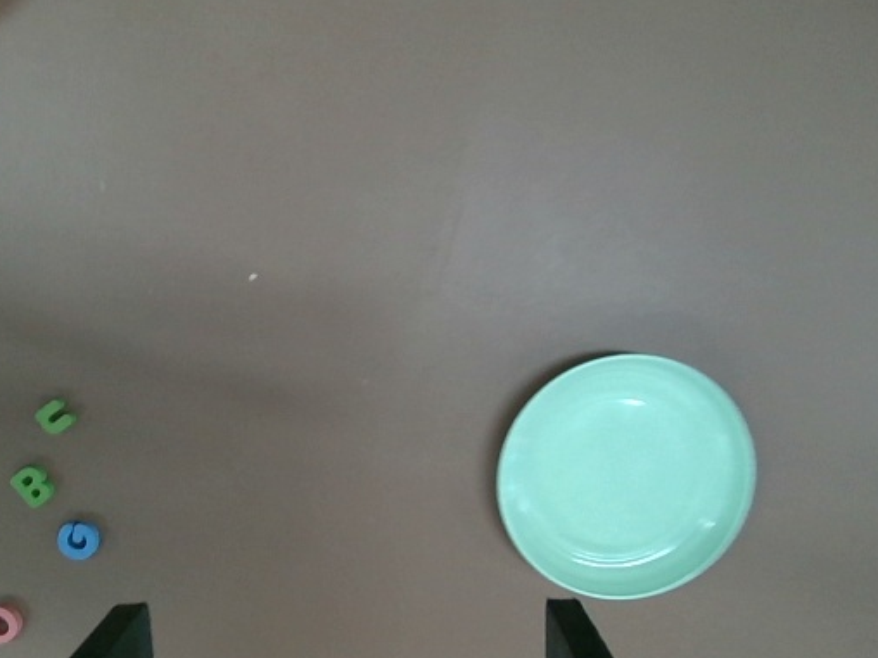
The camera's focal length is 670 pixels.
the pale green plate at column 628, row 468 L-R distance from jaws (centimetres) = right: 20.2
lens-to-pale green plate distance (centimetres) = 53.4
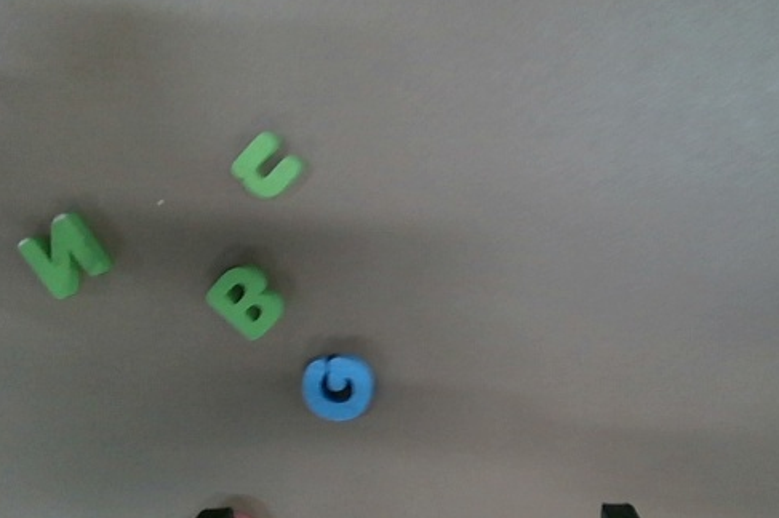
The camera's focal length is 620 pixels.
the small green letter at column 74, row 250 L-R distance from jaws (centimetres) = left: 16.3
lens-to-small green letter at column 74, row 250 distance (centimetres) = 27.9
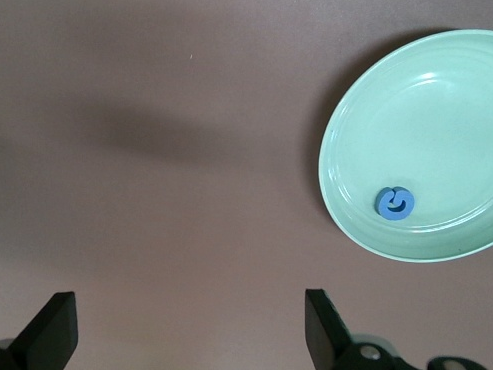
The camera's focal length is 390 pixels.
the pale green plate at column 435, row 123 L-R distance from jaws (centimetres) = right: 19.3
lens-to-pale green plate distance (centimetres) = 31.7
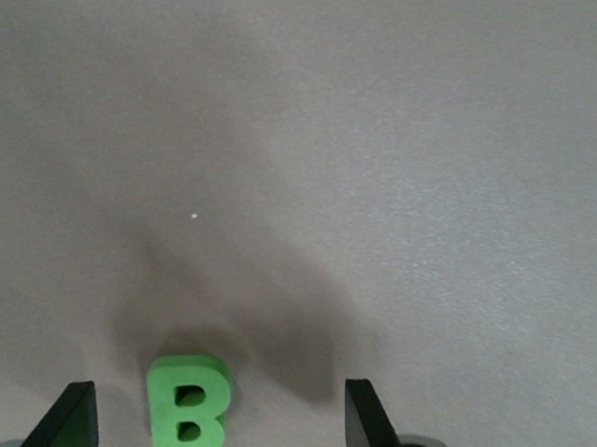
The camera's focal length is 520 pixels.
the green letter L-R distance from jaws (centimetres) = left: 1.0
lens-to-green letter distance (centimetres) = 16.1
